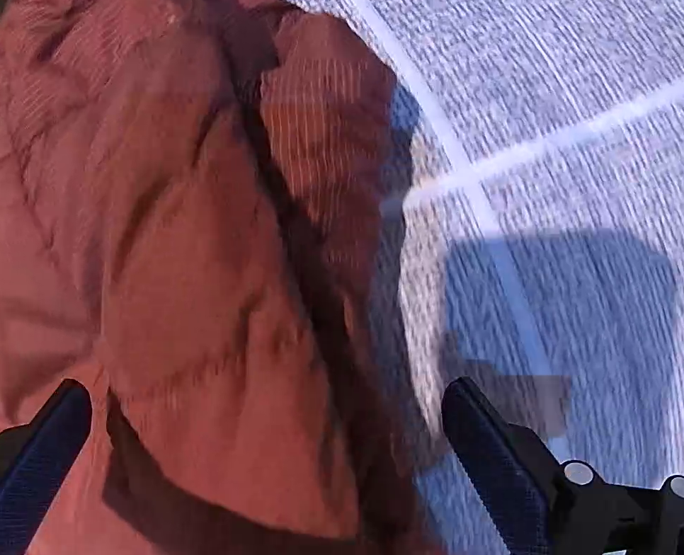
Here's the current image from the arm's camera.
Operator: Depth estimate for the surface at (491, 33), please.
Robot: The surface at (491, 33) sits about 13.4cm away.
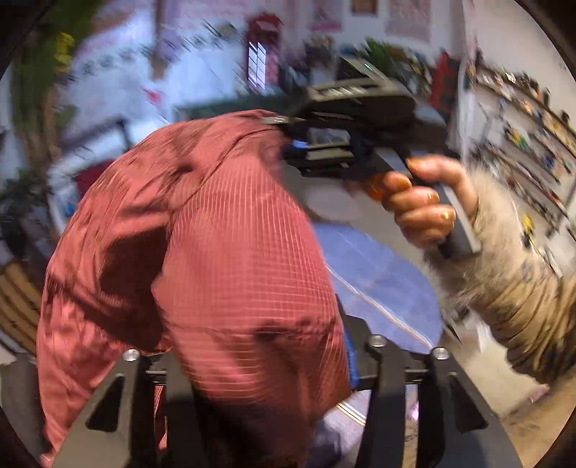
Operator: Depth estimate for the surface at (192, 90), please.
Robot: The surface at (192, 90) sits about 180.9cm away.
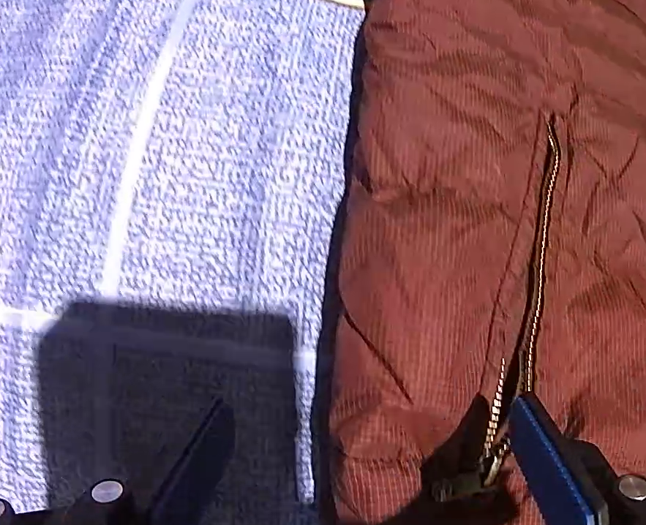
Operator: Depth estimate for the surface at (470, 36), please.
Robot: The surface at (470, 36) sits about 17.1cm away.
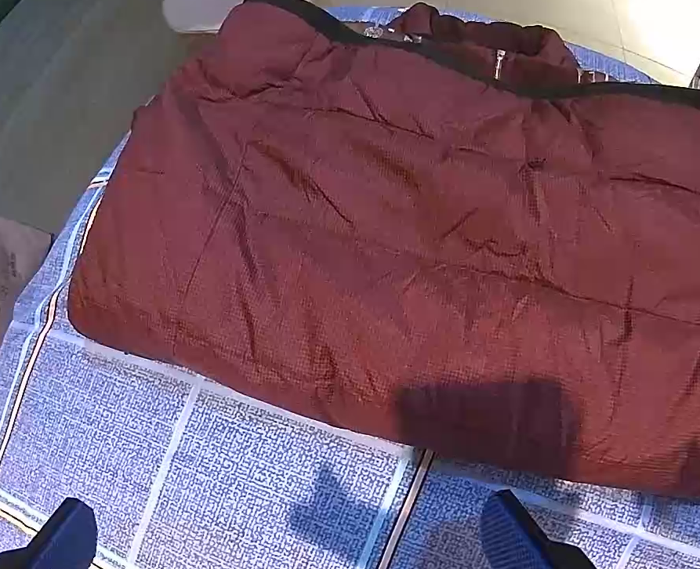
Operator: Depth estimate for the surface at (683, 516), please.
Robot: The surface at (683, 516) sits about 22.6cm away.
